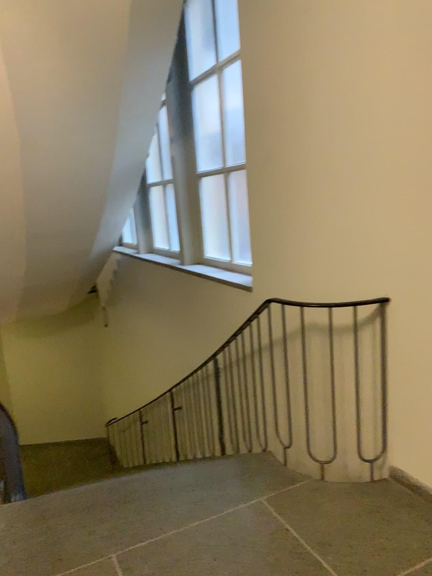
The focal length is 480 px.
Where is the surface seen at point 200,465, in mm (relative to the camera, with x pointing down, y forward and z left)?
(1020, 2646, 82)

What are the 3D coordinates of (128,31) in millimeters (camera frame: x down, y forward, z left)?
(-1630, 3111, 565)

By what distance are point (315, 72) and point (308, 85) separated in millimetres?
83

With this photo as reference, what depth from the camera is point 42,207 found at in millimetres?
4609

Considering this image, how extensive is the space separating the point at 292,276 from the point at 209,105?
2.17 metres

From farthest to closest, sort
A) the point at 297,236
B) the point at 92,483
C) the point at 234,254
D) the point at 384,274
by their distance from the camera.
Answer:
the point at 234,254
the point at 297,236
the point at 92,483
the point at 384,274

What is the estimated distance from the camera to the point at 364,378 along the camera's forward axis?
2496mm

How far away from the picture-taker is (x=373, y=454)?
250 cm

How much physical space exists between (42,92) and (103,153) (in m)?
0.87

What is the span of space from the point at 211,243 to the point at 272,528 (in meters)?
3.26

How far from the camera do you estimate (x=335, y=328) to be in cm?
268

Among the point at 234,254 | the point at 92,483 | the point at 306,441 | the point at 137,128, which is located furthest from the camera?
the point at 234,254

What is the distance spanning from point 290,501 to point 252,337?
1.44m

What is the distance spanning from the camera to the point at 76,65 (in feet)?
10.5

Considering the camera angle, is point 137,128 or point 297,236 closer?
point 297,236

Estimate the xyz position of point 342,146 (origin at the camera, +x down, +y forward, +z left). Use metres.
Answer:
(-0.69, 2.42, -0.64)

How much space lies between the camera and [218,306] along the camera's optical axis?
4.21 meters

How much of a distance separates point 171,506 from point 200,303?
241 cm

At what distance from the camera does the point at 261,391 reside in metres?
3.08

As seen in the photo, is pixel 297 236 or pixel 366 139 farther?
pixel 297 236

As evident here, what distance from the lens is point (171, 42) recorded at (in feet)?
10.8

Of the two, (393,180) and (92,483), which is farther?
(92,483)

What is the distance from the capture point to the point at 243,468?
101 inches
